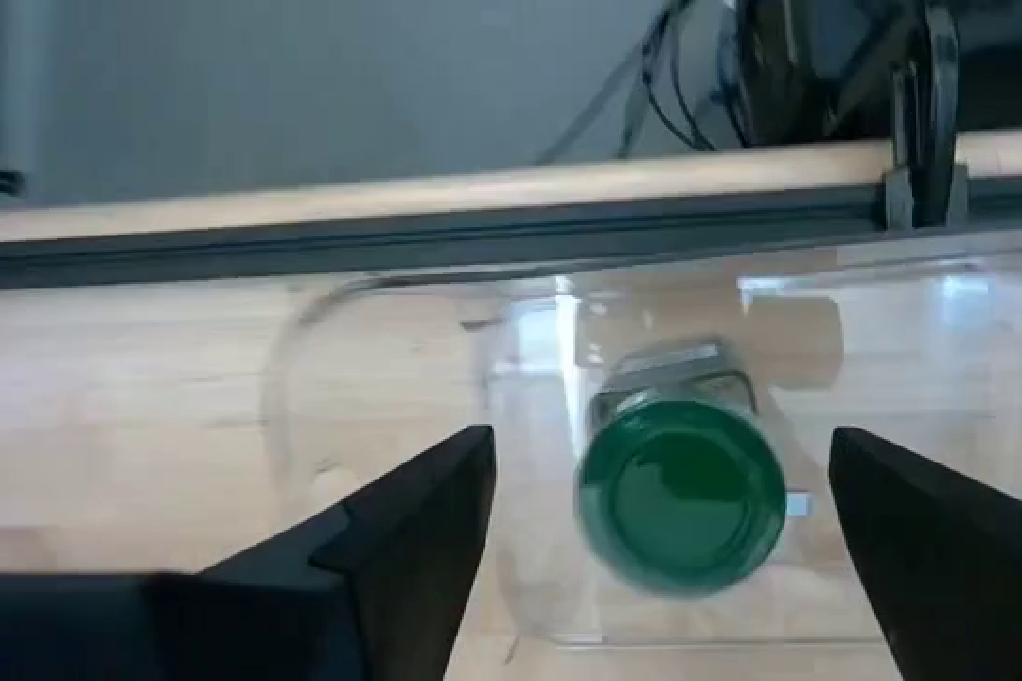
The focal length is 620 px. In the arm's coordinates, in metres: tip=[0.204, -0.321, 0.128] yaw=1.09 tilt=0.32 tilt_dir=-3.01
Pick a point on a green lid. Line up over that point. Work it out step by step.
Green lid: at (680, 483)
Spot straight below the gripper: (673, 420)
Offset right in the image ≈ 0.002 m
Offset up in the image ≈ -0.014 m
Image right, in the arm's axes = (cos(yaw), sin(yaw)) = (cos(1.09), sin(1.09)) = (0.462, 0.887)
Image up, in the arm's axes = (-sin(yaw), cos(yaw)) = (-0.887, 0.462)
Move = offset right × image right + offset up × image up = 0.002 × (0.462, 0.887) + (-0.014) × (-0.887, 0.462) = (0.013, -0.005) m
Goal = tip + move = (0.204, -0.321) + (0.013, -0.005) = (0.217, -0.326) m
Distance to move = √(0.013² + (-0.005)²) = 0.014 m
Lined up to begin with (within 0.02 m)? 0.014 < 0.02, so yes
